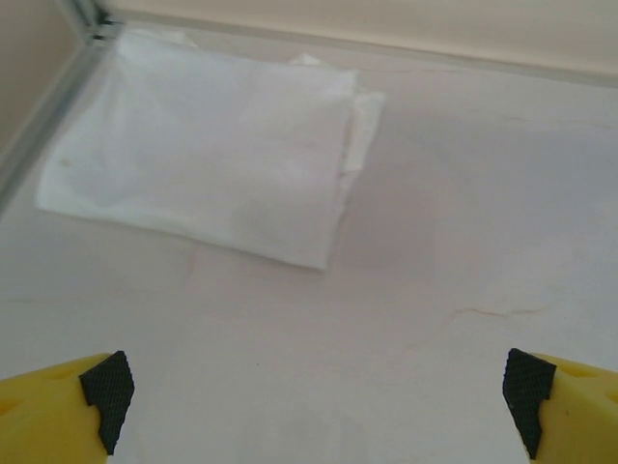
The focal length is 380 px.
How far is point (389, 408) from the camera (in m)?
0.266
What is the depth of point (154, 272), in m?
0.314
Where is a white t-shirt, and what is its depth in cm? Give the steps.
Pixel: (208, 155)
Endpoints: (80, 115), (357, 175)
Apparent size = sqrt((357 - 80)**2 + (175 - 115)**2) = 283 px
True size ~ 29.5 cm
Depth = focal length * true size / apparent size = 380 * 29.5 / 283 = 39.6 cm
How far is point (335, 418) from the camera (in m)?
0.263
